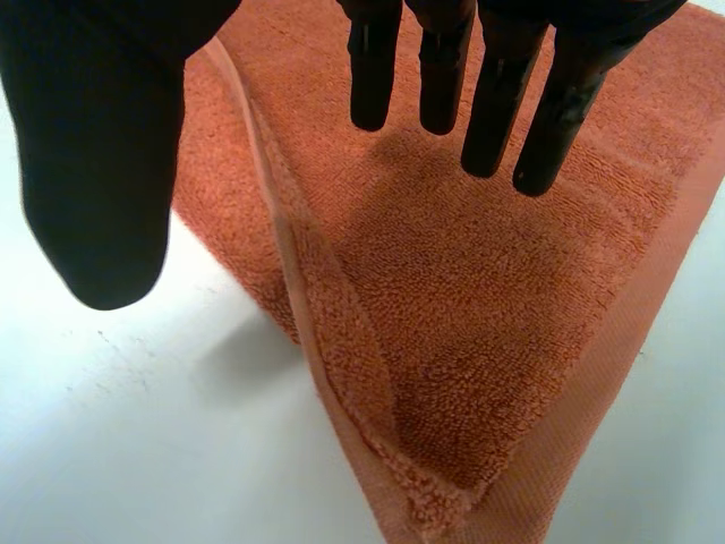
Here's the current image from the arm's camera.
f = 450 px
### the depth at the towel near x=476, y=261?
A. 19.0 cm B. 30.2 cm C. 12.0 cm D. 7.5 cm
A

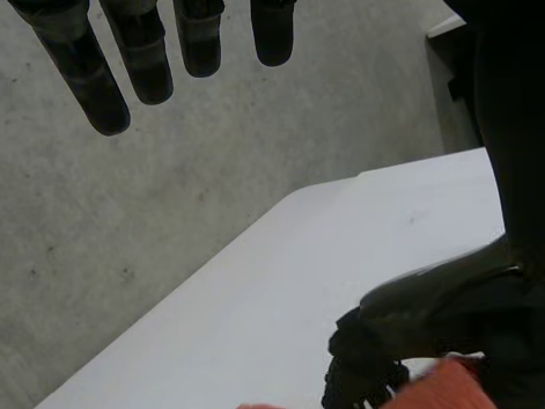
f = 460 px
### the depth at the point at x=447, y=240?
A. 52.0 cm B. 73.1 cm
A

